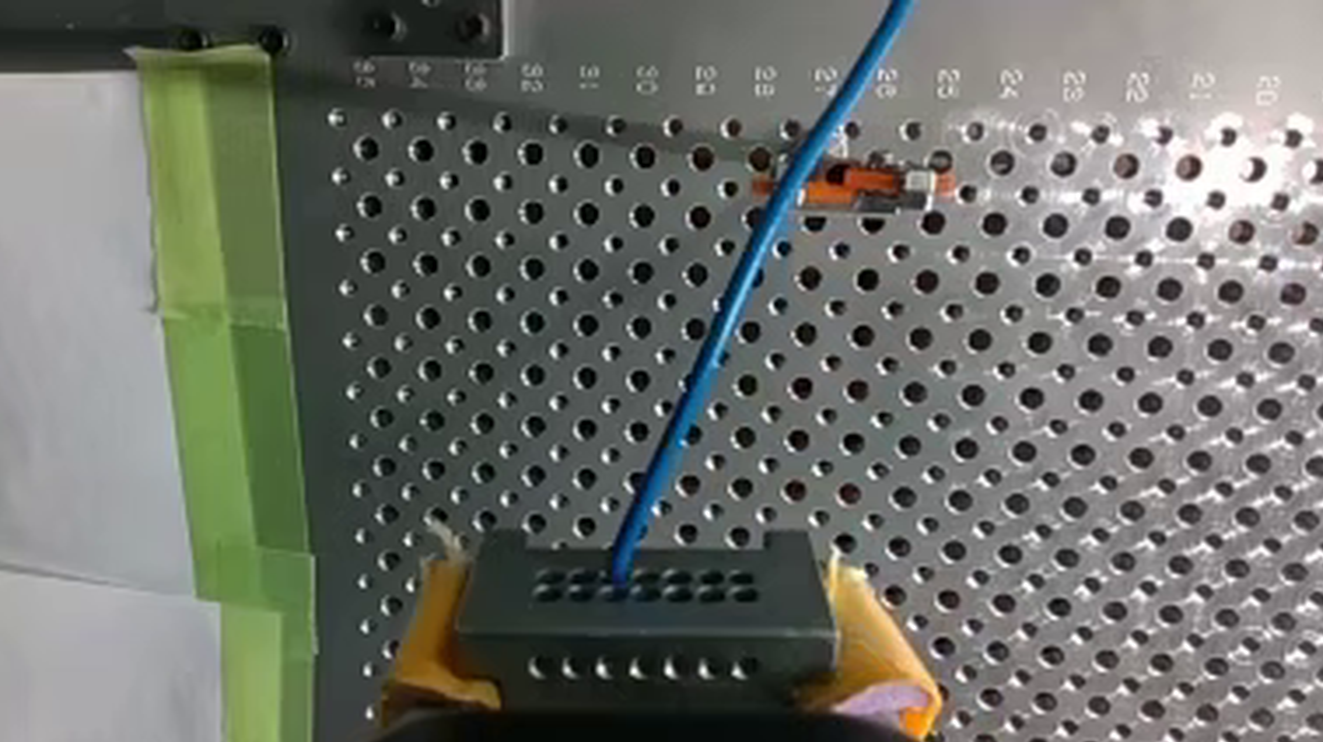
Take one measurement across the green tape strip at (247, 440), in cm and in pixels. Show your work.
Actual span ≈ 4.9 cm
Edge pixels: (180, 448), (295, 436)
Span in pixels = √((295 - 180)² + (448 - 436)²) = 116 px
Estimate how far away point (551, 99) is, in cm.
36.7
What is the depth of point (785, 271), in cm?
37.4
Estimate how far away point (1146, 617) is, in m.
0.396
